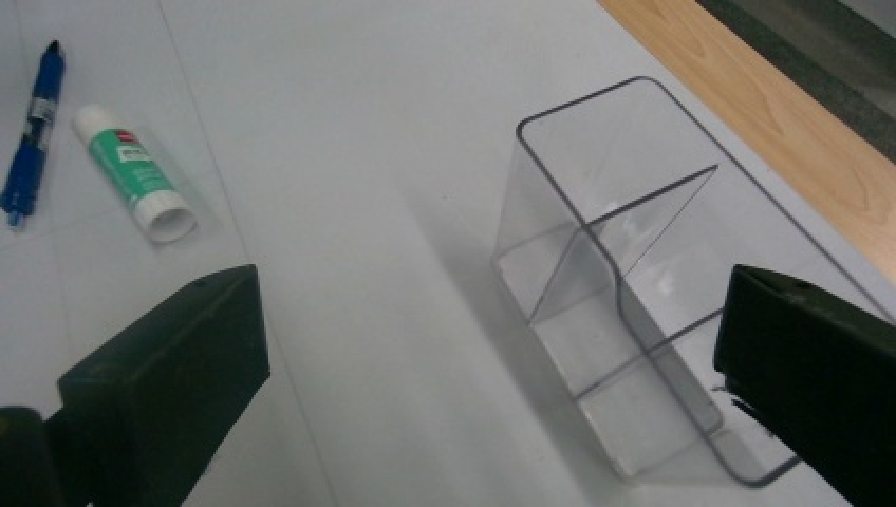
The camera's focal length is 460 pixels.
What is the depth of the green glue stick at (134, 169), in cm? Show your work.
Actual span: about 2.2 cm
Opposite edges: (115, 184), (151, 158)
Apparent span = sqrt((151 - 115)^2 + (184 - 158)^2) = 44 px
Depth = focal length * actual span / apparent span = 460 * 2.2 / 44 = 23.0 cm
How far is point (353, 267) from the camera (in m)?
0.25
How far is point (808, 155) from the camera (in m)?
0.31
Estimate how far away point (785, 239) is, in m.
0.20
